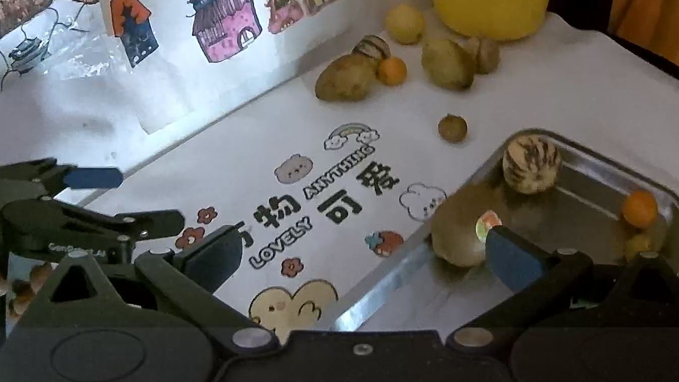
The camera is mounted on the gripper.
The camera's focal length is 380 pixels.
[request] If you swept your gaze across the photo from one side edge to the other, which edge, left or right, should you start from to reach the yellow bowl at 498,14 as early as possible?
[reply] Right
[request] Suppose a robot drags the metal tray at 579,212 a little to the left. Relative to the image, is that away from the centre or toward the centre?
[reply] Toward the centre
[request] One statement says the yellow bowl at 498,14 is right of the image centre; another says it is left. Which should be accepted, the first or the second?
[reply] The first
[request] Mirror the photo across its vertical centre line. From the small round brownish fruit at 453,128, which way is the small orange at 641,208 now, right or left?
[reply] Left
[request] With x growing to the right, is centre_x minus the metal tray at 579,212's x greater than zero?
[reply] No
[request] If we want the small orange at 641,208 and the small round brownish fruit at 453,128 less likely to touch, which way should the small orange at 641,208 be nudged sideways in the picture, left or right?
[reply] Right
